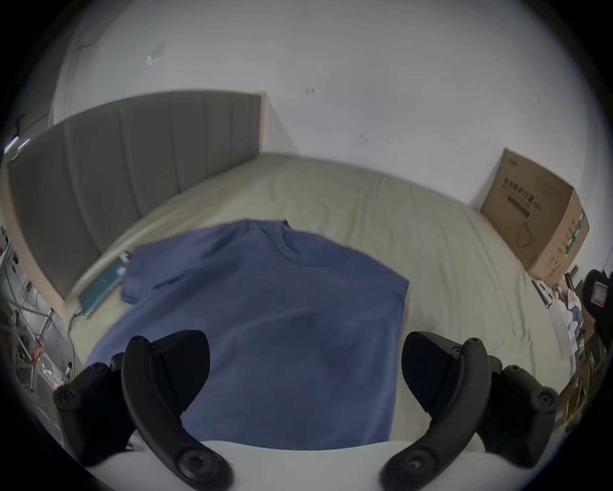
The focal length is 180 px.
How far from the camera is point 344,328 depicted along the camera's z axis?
0.697 feet

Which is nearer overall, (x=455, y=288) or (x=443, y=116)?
(x=455, y=288)

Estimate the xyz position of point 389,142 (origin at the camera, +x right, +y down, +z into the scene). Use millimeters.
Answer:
(452, -564, 819)

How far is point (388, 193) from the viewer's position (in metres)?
0.650

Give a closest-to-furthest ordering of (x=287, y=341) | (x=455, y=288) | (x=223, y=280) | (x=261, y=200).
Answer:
(x=287, y=341)
(x=223, y=280)
(x=455, y=288)
(x=261, y=200)

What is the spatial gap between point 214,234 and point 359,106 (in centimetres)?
93.6

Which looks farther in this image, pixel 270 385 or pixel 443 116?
pixel 443 116

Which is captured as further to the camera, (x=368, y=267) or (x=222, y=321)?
(x=368, y=267)

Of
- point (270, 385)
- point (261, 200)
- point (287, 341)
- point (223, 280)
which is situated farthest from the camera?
point (261, 200)

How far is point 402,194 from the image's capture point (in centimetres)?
67.0

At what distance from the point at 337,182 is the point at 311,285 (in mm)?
499

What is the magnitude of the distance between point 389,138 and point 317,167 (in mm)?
455

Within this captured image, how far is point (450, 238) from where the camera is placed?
45.5 centimetres

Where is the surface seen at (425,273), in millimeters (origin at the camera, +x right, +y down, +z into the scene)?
(248, 57, 325)

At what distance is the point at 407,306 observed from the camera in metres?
0.262

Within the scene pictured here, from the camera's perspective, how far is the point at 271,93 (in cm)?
77.2

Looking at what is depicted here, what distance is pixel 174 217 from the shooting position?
0.377m

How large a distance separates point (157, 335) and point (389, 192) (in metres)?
0.788

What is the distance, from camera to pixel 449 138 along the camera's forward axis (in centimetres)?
68.8

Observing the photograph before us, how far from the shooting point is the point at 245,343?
0.601 feet

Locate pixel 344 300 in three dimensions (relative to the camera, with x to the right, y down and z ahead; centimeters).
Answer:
(5.4, 7.7, 24.7)

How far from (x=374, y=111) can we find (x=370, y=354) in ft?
3.407

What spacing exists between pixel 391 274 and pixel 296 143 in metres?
0.939
